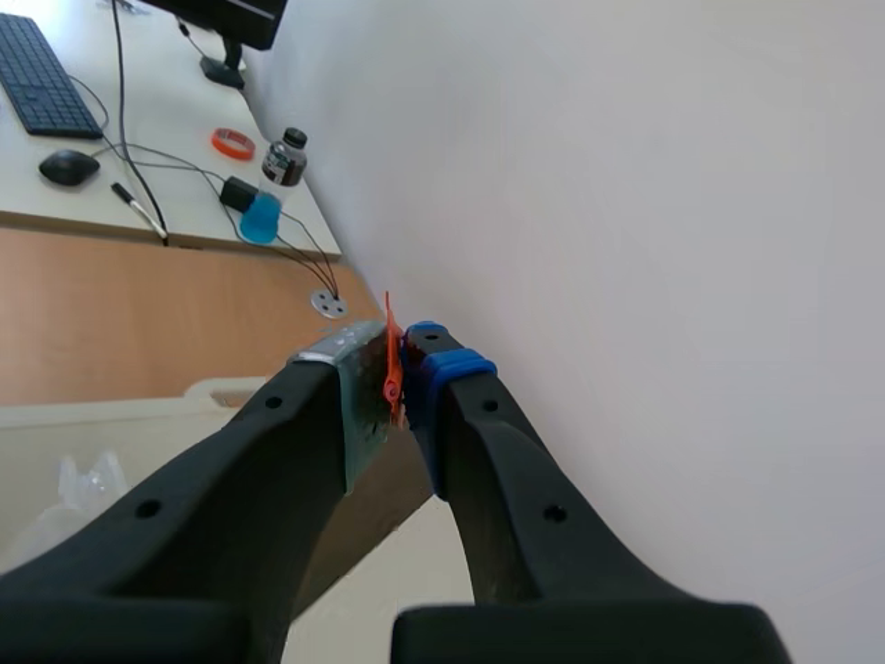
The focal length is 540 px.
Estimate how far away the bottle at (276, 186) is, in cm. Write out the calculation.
True size ≈ 5.7 cm
Edges: (259, 179), (290, 192)
Apparent size = √((290 - 259)² + (192 - 179)²) = 34 px
Depth = focal length · true size / apparent size = 540 · 5.7 / 34 = 90.5 cm
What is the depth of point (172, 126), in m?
1.123
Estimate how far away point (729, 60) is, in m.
0.579
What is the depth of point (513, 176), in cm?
81.0
